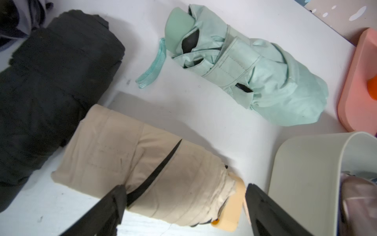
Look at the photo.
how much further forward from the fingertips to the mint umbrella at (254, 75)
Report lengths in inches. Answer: around 3 inches
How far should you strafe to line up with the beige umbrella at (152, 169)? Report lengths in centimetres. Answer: left: 3 centimetres
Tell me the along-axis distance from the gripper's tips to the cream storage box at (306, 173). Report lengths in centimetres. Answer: around 4 centimetres
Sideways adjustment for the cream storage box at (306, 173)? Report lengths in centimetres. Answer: right: 13 centimetres
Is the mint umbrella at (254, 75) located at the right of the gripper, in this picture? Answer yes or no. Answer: yes
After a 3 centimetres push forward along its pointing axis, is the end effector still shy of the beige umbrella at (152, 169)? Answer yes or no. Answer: no
